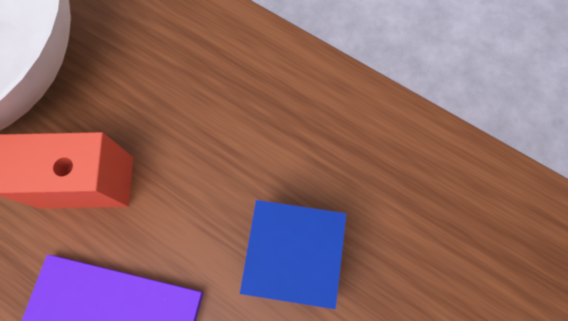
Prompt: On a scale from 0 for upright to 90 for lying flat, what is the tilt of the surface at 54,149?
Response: 90°

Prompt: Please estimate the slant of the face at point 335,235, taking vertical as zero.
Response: 90°

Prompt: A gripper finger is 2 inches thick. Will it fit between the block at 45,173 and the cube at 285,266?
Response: yes

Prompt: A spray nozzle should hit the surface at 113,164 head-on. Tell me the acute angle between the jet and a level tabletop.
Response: 0°

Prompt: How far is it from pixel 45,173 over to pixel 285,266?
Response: 6 inches

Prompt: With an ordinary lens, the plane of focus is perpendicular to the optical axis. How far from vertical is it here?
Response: 74°

